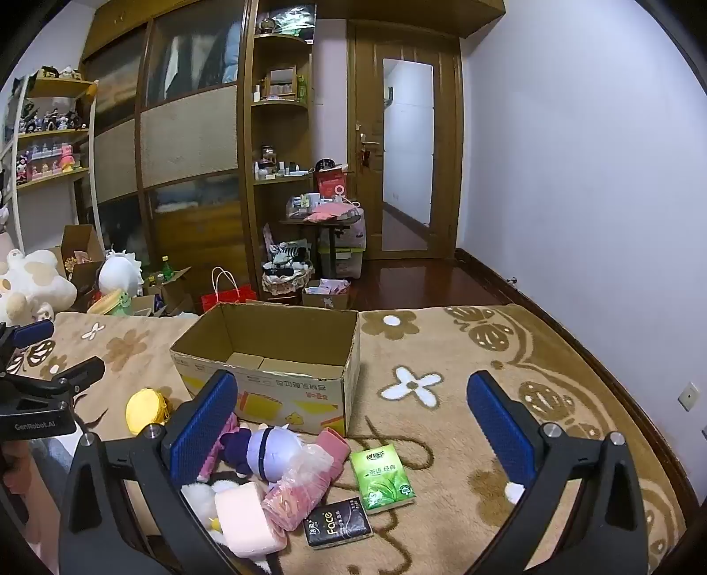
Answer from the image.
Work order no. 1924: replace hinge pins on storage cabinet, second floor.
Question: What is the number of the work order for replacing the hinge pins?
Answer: The work order number is 1924.

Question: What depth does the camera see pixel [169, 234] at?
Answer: 136.8 centimetres.

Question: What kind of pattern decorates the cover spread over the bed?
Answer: Flowers and butterflies

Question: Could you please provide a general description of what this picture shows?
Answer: The picture shows a bedroom viewed past dark gripper jaws with blue pads, with an open cardboard box, soft toys and packaged items on a bed, and shelves, a wardrobe and a door in the background.

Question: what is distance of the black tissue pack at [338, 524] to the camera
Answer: 19.3 centimetres.

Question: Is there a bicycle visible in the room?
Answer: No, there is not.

